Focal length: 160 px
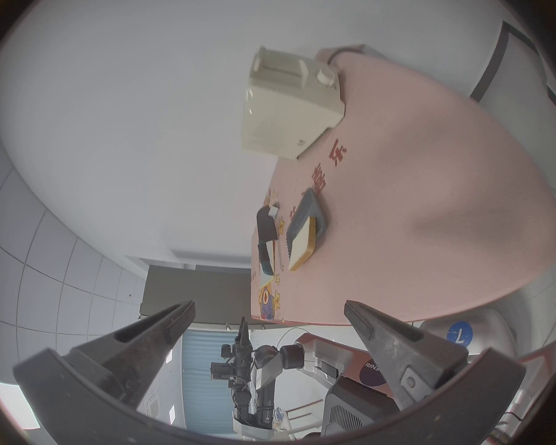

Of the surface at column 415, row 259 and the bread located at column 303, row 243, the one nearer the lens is the surface at column 415, row 259.
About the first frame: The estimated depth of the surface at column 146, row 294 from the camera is 103.5 cm.
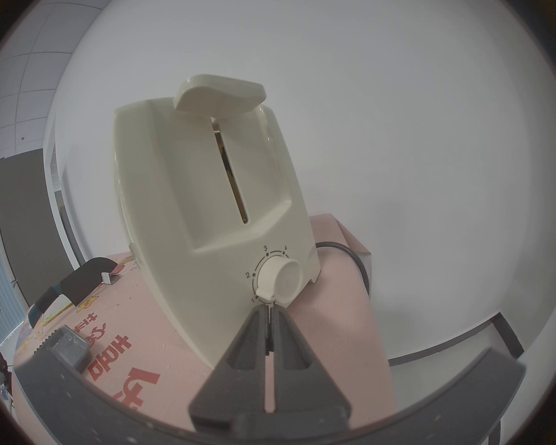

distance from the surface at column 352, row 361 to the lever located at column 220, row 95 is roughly 14.5 cm
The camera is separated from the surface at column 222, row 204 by 8.3 cm.
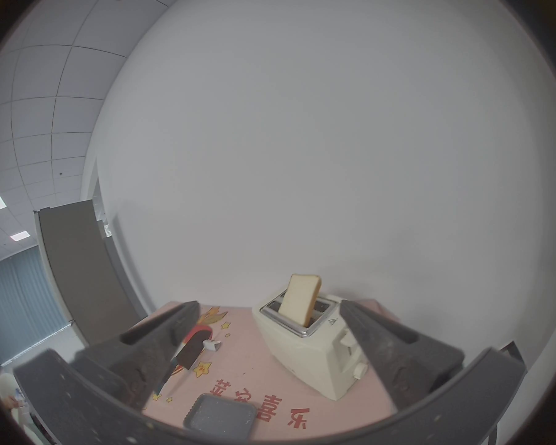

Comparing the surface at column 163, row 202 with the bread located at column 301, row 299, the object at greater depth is the surface at column 163, row 202.
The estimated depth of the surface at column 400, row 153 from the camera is 30.5 cm.
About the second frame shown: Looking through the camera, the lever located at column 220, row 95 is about 5.8 cm away.
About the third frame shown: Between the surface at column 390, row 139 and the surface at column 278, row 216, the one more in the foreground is the surface at column 390, row 139.
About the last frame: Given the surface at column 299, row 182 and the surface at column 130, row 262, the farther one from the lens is the surface at column 130, row 262.
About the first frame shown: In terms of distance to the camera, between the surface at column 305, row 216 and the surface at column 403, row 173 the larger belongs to the surface at column 305, row 216.
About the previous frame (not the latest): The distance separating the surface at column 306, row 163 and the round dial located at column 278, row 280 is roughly 27.8 cm.
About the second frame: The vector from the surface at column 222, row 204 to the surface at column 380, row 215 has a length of 33.8 cm.
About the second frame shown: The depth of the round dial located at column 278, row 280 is 8.6 cm.
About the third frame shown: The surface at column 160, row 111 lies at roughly 54.7 cm from the camera.
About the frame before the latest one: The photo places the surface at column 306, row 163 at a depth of 31.2 cm.
